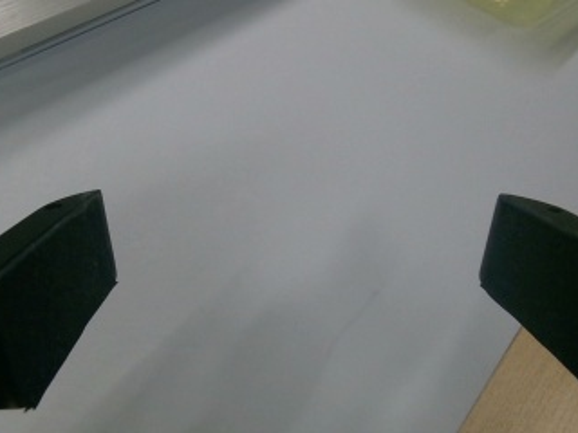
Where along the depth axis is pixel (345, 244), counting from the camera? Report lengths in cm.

15.5 cm

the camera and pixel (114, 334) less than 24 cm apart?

yep

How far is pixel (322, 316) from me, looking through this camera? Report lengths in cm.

13.8 cm

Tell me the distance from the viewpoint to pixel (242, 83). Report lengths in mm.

201 mm

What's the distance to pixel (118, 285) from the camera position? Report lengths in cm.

13.7 cm

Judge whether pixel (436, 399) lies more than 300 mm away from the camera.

nope

